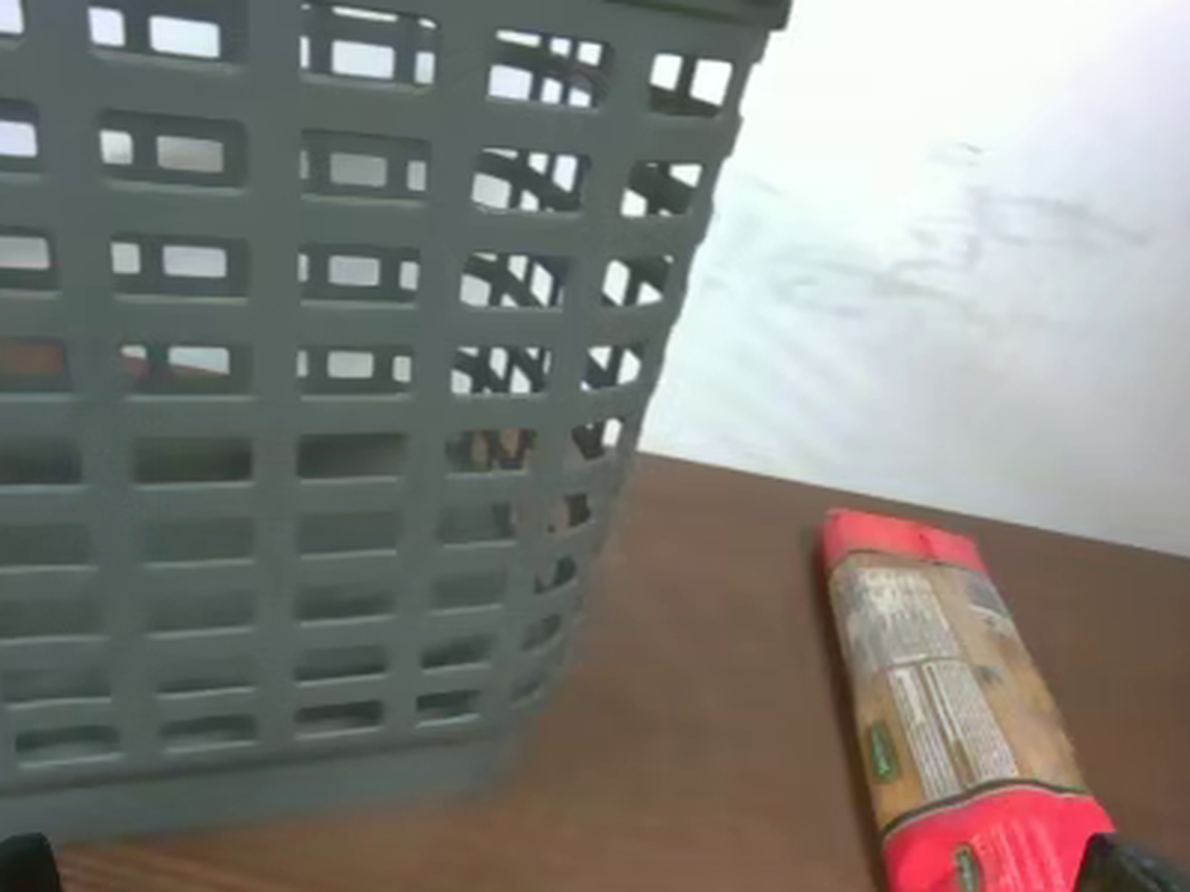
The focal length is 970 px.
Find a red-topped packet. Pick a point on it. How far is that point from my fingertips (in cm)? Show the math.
Where the fingertips would meet: at (575, 886), depth ≈ 9.5 cm
Red-topped packet: at (986, 813), depth ≈ 31.8 cm
Ahead = object depth - fingertip depth = 31.8 - 9.5 = 22.3 cm
Right of the fingertips ≈ 13.5 cm
Down from the fingertips ≈ 5.8 cm
Straight-line distance = sqrt(ahead^2 + right^2 + down^2) = sqrt(22.3^2 + 13.5^2 + 5.8^2) = 26.7 cm
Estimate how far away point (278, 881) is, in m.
0.297
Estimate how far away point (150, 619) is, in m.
0.250
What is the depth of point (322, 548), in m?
0.265
